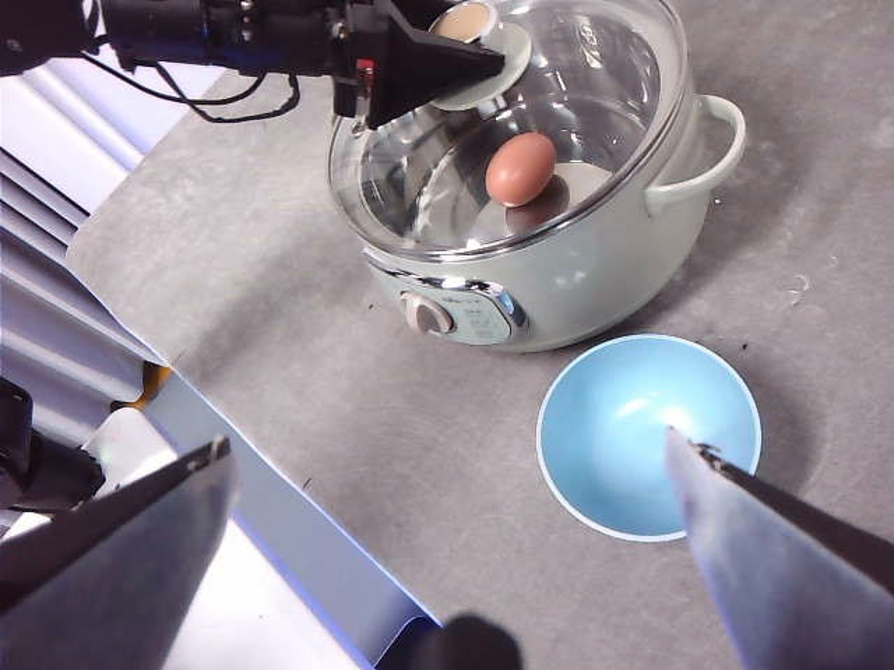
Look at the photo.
Input: Trimming one side off the image so that the lid located at 616,83 is cut out, which side goes, the left or right?
A: right B: left
Output: A
Input: Scanning the photo from top to bottom, do you reach the steamer located at 587,279 before the lid located at 616,83?
A: no B: yes
Output: A
